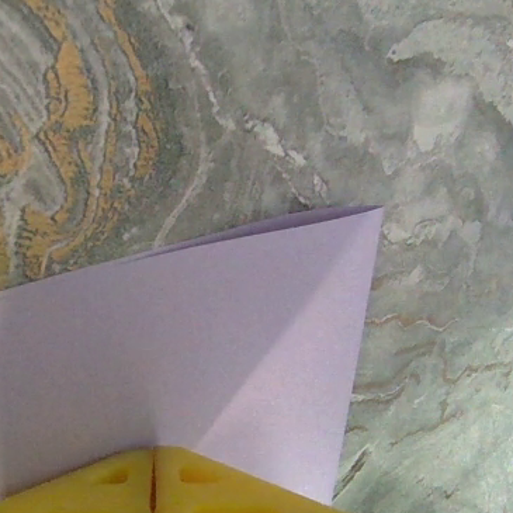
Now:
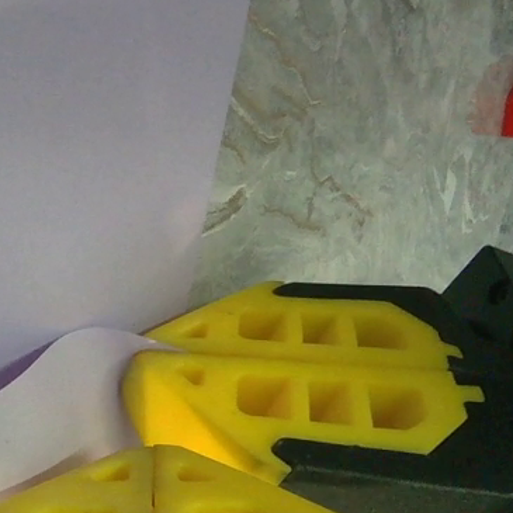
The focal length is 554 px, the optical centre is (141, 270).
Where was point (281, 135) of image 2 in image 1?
[407, 380]
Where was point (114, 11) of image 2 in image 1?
[227, 429]
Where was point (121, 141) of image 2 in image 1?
hidden
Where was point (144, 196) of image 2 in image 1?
out of view
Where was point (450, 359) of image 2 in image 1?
out of view
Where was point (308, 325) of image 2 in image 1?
out of view
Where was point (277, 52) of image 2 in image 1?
[399, 324]
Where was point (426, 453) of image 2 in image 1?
out of view
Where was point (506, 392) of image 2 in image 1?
out of view
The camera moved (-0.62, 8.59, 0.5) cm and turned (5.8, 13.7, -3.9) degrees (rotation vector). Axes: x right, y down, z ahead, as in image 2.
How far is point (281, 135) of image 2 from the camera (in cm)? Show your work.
Match in image 1: (407, 380)
Lens distortion: small
With the camera's turn undone = (407, 380) rotated by (-5.8, -13.7, 3.9) degrees = (254, 441)
Shift in y = 441 - 135 = 306 px
Pixels from centre = 441 - 270 = 171 px
Depth = (focal length * move down - pixels from centre * move ahead) / shift = (554 * 8.59 - 171 * 0.5) / 306 = (4758.86 - 85.5) / 306 = 4673.36 / 306 = 15.3 cm
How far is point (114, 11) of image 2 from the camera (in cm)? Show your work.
Match in image 1: (227, 429)
Lens distortion: small
With the camera's turn undone = (227, 429) rotated by (-5.8, -13.7, 3.9) degrees = (81, 492)
Shift in y = 492 - 11 = 481 px
Pixels from centre = 492 - 270 = 222 px
Depth = (focal length * move down - pixels from centre * move ahead) / shift = (554 * 8.59 - 222 * 0.5) / 481 = (4758.86 - 111) / 481 = 4647.86 / 481 = 9.7 cm
